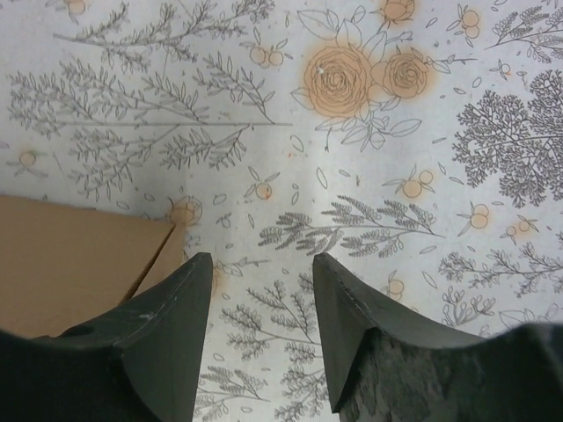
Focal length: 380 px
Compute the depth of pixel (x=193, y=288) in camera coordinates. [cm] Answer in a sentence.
From the lens, pixel (x=193, y=288) is about 10.9 cm away.
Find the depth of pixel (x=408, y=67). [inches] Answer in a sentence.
From the viewpoint of this photo, pixel (x=408, y=67) is 9.0 in away.
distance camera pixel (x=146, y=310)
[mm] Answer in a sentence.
In this image, the depth of pixel (x=146, y=310) is roughly 86 mm.
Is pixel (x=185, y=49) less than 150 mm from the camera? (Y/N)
N
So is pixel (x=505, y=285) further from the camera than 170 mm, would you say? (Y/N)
Y
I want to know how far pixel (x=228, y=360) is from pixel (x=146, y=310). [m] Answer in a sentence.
Between pixel (x=228, y=360) and pixel (x=146, y=310), the distance is 0.152 m.
